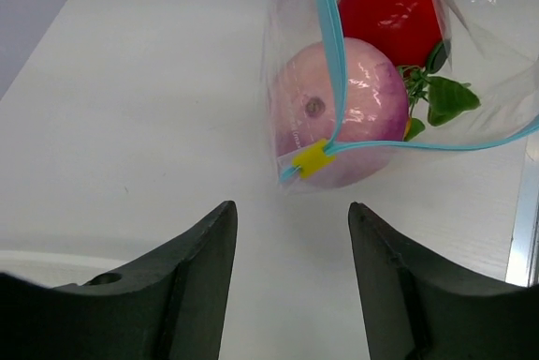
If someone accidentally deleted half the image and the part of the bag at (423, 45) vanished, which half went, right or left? Right
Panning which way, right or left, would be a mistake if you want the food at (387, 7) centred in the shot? Left
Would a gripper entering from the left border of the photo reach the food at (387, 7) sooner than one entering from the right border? No
